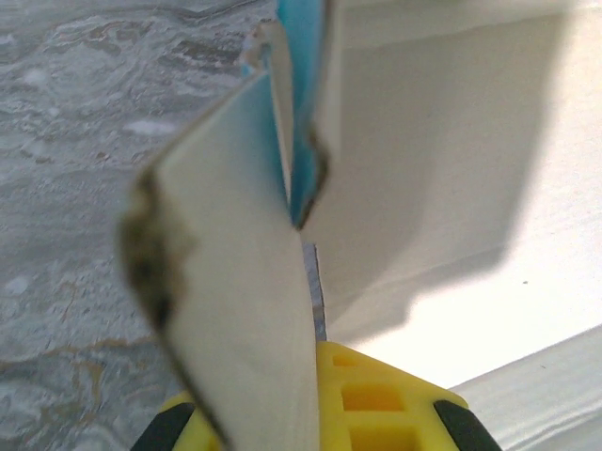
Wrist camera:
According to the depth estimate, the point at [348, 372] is 7 centimetres from the camera.
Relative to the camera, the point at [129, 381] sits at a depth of 15 centimetres.
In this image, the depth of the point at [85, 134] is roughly 23 centimetres.
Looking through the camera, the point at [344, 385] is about 7 centimetres away.
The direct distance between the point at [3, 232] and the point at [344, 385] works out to 21 centimetres.
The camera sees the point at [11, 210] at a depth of 20 centimetres.
